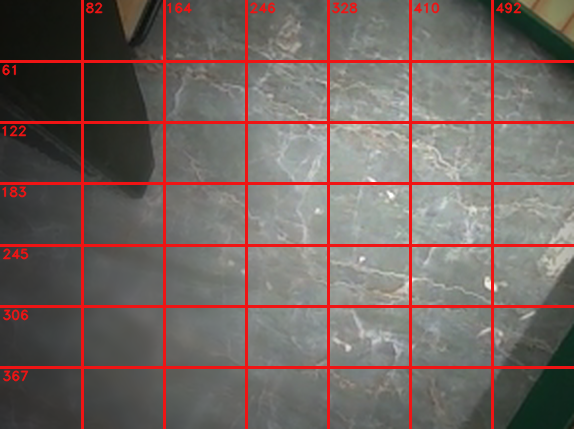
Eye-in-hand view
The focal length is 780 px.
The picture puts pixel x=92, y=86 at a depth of 125 millimeters.
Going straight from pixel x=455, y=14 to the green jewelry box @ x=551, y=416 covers 186 millimeters.
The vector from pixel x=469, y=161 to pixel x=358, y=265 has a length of 71 millimeters.
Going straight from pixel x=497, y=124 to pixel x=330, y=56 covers 83 millimeters.
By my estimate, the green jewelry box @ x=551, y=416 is 325 millimeters from the camera.
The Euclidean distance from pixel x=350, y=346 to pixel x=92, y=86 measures 262 millimeters.
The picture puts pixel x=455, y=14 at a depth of 359 millimeters.
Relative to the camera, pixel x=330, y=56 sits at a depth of 362 millimeters.
